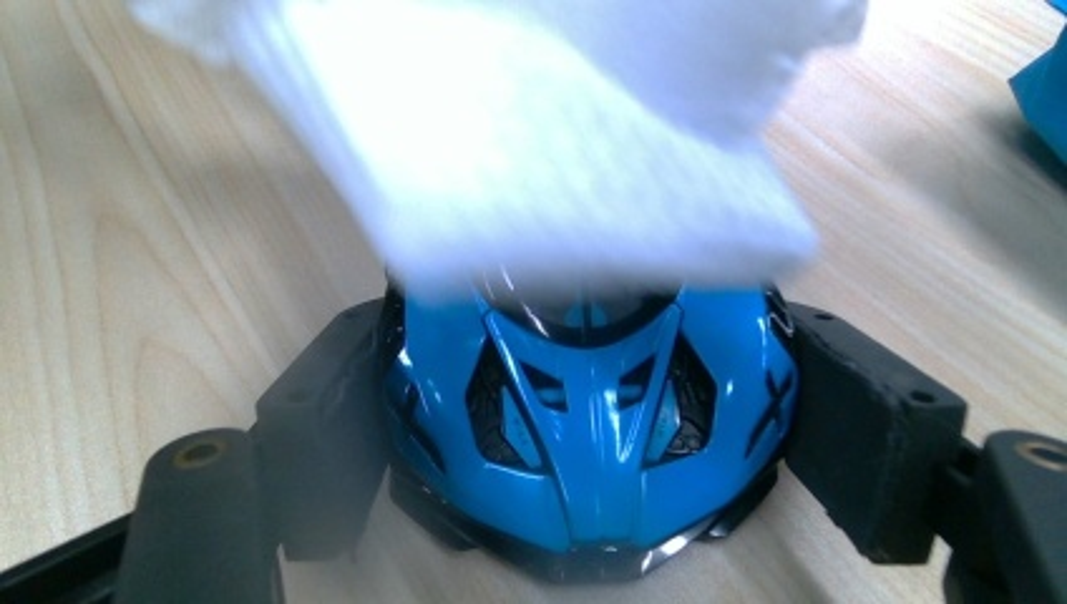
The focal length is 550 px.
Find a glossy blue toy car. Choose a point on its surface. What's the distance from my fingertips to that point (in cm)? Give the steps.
Where the fingertips would meet: pixel (575, 333), depth: about 11.2 cm
Glossy blue toy car: pixel (590, 408), depth: about 7.2 cm
Ahead = object depth - fingertip depth = 7.2 - 11.2 = -4.0 cm
Right of the fingertips: about -0.1 cm
Down from the fingertips: about 0.8 cm
Straight-line distance = sqrt(ahead^2 + right^2 + down^2) = sqrt((-4.0)^2 + (-0.1)^2 + 0.8^2) = 4.1 cm
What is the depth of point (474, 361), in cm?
7.5
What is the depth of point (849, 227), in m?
0.127
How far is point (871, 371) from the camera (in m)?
0.068
